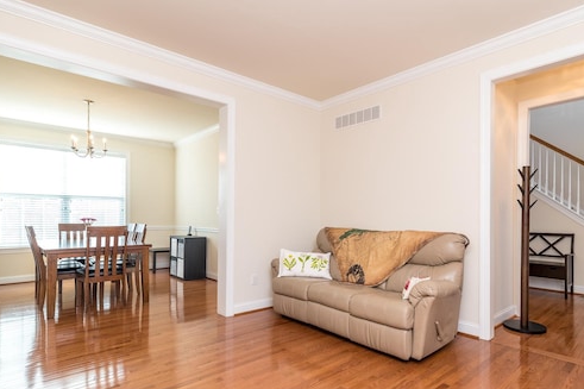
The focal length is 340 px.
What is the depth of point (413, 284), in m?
2.834
